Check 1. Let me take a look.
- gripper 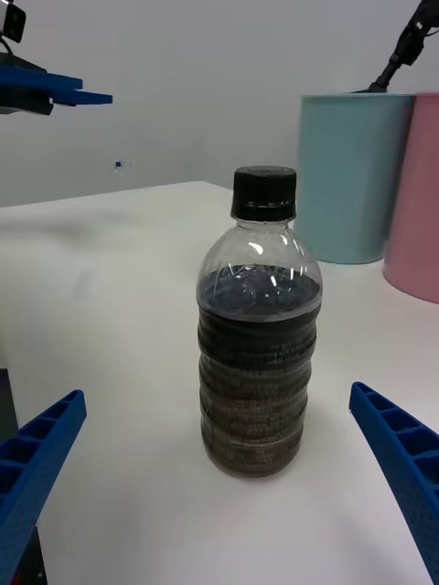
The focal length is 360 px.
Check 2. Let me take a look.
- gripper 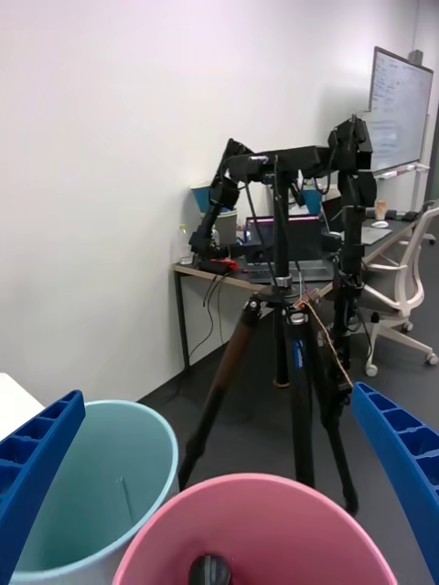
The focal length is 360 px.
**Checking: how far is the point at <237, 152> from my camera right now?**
About 0.800 meters

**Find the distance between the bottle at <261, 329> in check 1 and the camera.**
About 0.173 meters

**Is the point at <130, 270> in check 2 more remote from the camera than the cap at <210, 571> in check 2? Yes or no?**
Yes

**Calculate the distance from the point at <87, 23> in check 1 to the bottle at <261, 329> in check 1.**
About 1.463 meters

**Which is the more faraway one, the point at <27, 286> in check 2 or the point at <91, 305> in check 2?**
The point at <91, 305> in check 2

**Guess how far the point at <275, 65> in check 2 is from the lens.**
About 2.162 meters

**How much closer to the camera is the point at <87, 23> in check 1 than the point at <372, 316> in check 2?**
1.062 meters

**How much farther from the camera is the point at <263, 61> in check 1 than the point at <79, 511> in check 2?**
1.231 meters

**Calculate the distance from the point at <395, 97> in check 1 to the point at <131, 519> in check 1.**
About 0.496 meters

